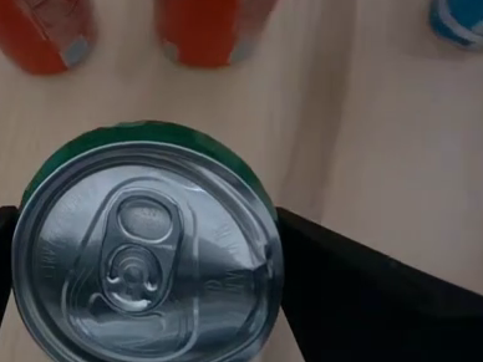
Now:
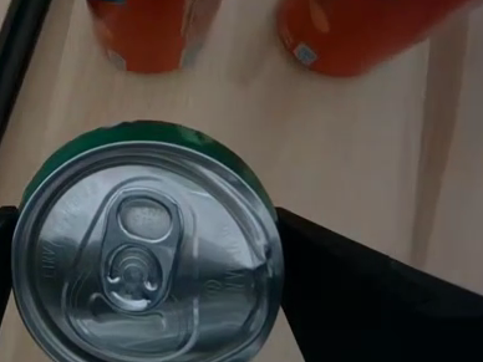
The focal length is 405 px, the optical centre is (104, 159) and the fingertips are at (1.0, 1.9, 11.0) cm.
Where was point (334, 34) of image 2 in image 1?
[181, 29]
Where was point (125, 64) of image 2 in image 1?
[24, 67]
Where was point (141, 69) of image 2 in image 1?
[38, 71]
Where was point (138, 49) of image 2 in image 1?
[29, 55]
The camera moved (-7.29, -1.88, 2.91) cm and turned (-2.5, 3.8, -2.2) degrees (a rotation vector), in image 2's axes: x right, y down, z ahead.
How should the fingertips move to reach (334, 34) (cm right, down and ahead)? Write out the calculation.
Same point in image 1: (181, 29)
Lens distortion: small
With the camera's turn undone = (181, 29) rotated by (2.5, -3.8, 2.2) degrees = (160, 13)
Disparity in x = 160 - 334 = -174 px
Pixels from centre = 160 - 104 = 56 px
Depth = (focal length * move right - pixels from centre * move ahead) / disparity = (405 * (-7.29) - 56 * 2.91) / (-174) = (-2952.45 - 162.96) / (-174) = -3115.41 / (-174) = 17.9 cm
Right of the camera ≈ 10.3 cm
Down from the camera ≈ -5.6 cm
Offset = (right, down, depth) - fingertips = (10.3, -5.6, 17.9) - (1.0, 1.9, 11.0) = (9.3, -7.5, 6.9) cm
Would closing now pinch that exact spot? no
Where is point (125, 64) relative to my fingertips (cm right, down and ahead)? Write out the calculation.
Same point in image 1: (24, 67)
Lens distortion: small
With the camera's turn undone = (24, 67) rotated by (2.5, -3.8, 2.2) degrees = (-1, 43)
Disparity in x = -1 - 125 = -126 px
Pixels from centre = -1 - 104 = -105 px
Depth = (focal length * move right - pixels from centre * move ahead) / disparity = (405 * (-7.29) - (-105) * 2.91) / (-126) = (-2952.45 - (-305.55)) / (-126) = -2646.9 / (-126) = 21.0 cm
Right of the camera = (x - centre x) * depth / focal length = (125 - 104) * 21.0 / 405 = 1.1 cm
Down from the camera = (y - centre y) * depth / focal length = (64 - 159) * 21.0 / 405 = -4.9 cm
Offset = (right, down, depth) - fingertips = (1.1, -4.9, 21.0) - (1.0, 1.9, 11.0) = (0.1, -6.8, 10.0) cm
Would closing now pinch that exact spot? no
